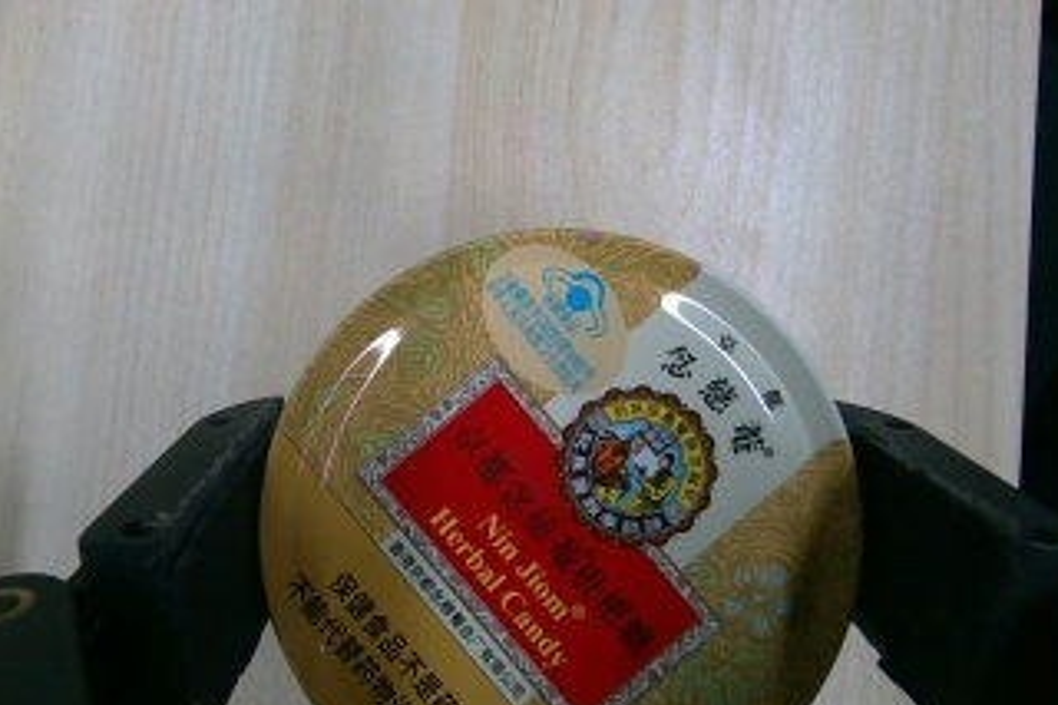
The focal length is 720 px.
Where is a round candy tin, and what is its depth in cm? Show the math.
Pixel: (563, 488)
Edge pixels: (262, 511), (857, 511)
Size in pixels = 857 - 262 = 595 px
Physical size ≈ 6.4 cm
Depth = focal length * physical size / size in pixels = 720 * 6.4 / 595 = 7.7 cm
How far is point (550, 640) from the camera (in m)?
0.074
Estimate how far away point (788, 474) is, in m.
0.075
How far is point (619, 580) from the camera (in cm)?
7.4
